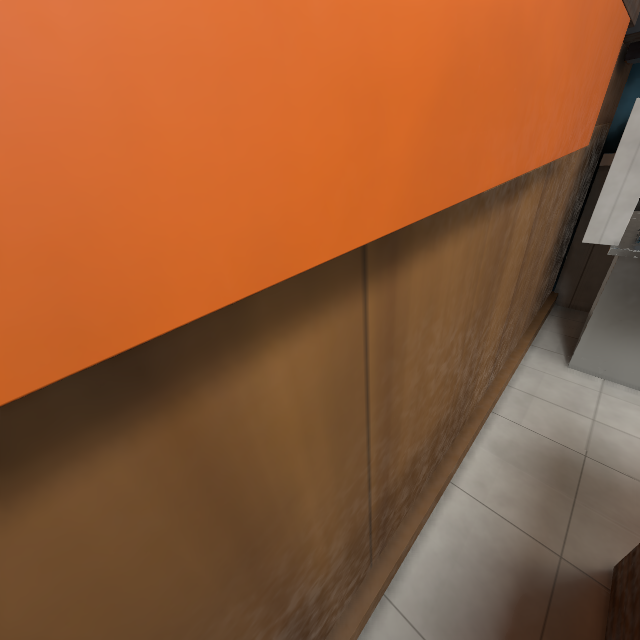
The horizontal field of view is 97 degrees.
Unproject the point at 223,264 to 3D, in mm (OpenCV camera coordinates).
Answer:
(-65, -38, 190)

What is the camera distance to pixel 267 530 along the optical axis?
0.492m

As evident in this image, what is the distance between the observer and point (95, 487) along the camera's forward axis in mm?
263

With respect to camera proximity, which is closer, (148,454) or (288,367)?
(148,454)

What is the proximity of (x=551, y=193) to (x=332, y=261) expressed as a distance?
150.2cm

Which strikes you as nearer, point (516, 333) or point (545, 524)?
point (545, 524)

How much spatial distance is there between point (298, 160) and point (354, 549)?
1.073 m

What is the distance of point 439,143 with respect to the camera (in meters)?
0.333

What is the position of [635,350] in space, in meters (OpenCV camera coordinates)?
(1.967, 0.190, 1.742)

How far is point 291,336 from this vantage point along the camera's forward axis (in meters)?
0.386

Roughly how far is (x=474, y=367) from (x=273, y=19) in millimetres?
1413

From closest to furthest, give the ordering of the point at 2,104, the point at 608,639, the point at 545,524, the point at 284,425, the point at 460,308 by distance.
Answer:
the point at 2,104, the point at 284,425, the point at 460,308, the point at 608,639, the point at 545,524

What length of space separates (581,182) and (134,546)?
9.206ft

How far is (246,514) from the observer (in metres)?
0.436

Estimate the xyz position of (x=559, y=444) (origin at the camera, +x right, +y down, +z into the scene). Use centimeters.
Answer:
(134.3, 69.8, 156.7)

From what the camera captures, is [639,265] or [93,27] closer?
[93,27]

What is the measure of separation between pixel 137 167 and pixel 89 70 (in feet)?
0.123

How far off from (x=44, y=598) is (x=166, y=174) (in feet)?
1.303

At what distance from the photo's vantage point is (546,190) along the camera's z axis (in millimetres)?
1222

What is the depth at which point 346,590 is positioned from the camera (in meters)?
0.947

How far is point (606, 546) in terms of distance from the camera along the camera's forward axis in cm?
117.5

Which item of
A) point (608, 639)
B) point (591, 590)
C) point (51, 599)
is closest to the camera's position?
point (51, 599)

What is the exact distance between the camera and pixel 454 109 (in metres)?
0.333
